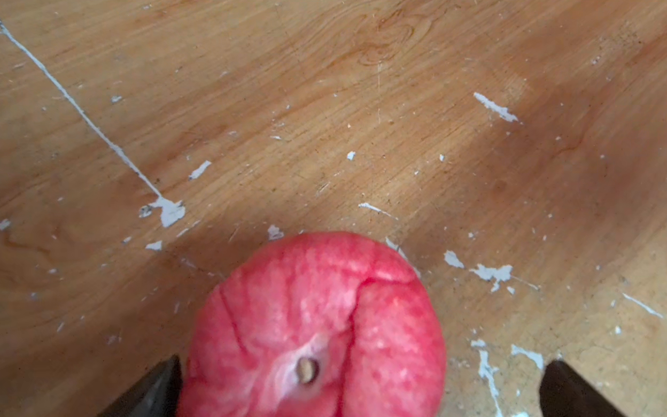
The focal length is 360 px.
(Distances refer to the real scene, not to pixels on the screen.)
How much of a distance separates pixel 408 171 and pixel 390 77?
0.055 m

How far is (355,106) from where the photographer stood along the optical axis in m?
0.184

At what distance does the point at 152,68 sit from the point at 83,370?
0.123 metres

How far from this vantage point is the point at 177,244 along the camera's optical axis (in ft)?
0.498

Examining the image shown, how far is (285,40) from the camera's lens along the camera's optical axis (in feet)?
0.636

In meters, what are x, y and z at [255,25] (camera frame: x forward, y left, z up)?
(0.195, 0.042, 0.095)

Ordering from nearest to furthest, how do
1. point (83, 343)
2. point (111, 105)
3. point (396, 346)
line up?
point (396, 346) < point (83, 343) < point (111, 105)

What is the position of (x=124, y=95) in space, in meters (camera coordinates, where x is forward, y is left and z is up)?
(0.172, 0.095, 0.050)

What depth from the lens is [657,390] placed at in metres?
0.150

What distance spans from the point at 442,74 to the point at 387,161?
0.219 feet

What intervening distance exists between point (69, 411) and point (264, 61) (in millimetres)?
153

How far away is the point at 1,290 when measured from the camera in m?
0.140

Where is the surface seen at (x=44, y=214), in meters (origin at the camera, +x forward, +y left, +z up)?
(0.150, 0.111, -0.001)

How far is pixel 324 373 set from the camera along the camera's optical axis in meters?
0.087

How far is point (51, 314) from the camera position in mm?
139

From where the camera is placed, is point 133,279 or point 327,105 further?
point 327,105

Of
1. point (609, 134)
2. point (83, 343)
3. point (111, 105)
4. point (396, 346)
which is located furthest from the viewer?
point (609, 134)

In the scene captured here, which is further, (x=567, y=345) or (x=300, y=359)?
(x=567, y=345)

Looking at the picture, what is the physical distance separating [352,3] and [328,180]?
0.114 m

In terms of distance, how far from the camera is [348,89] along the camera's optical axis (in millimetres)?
187

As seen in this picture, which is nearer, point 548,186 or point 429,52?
point 548,186

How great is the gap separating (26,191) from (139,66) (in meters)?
0.069

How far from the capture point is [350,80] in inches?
7.46
